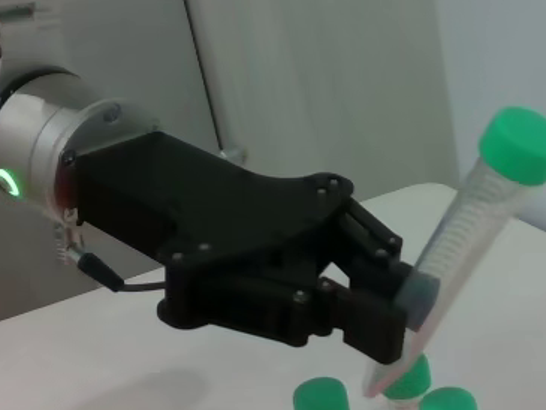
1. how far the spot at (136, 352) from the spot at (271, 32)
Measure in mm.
I get 931 mm.
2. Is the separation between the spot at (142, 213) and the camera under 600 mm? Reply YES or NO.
YES.
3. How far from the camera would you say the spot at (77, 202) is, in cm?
I'd estimate 37.0 cm.
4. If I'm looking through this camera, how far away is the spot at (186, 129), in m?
Its depth is about 1.916 m.
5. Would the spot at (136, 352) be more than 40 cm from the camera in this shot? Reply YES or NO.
YES.
